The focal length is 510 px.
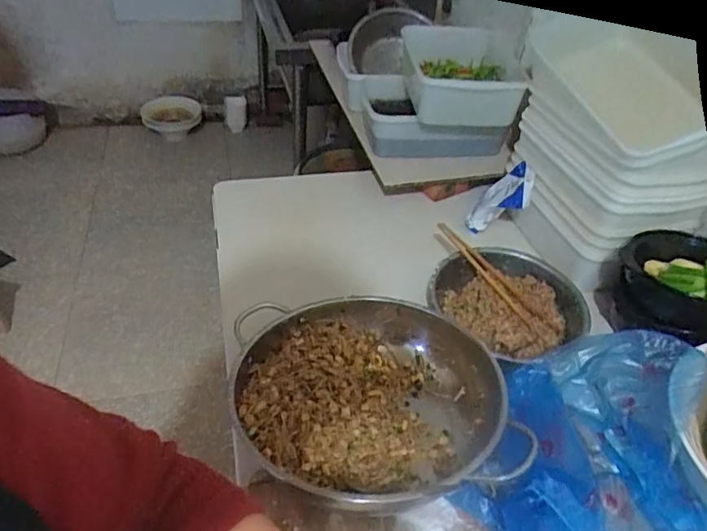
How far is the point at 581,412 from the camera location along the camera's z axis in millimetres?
677

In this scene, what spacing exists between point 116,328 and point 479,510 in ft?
4.946

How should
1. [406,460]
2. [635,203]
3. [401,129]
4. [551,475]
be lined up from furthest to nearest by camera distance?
1. [401,129]
2. [635,203]
3. [406,460]
4. [551,475]

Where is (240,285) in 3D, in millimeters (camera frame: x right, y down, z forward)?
(-264, 47, 1204)

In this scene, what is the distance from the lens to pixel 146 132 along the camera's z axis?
2.516m

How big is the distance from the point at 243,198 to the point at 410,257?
1.271ft

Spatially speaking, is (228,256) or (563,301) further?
(228,256)

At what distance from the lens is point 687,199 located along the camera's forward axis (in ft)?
2.659

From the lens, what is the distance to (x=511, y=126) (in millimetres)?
1034

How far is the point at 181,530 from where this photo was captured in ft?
0.965

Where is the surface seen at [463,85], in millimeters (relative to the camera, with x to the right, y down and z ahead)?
(205, -333, 953)

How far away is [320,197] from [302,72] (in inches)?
22.67

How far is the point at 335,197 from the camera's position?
1.101 m

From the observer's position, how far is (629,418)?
2.097ft

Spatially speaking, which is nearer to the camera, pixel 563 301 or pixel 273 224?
pixel 563 301

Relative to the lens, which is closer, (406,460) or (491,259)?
(406,460)

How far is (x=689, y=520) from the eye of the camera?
1.956 ft

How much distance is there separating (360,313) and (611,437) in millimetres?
365

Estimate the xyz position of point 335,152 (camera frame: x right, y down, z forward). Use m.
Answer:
(-0.058, -0.358, 1.630)

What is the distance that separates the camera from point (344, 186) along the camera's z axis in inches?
42.50

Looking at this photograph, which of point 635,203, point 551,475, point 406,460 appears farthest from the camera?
point 635,203

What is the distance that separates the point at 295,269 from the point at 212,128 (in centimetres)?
153.4

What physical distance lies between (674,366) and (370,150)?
66.2cm
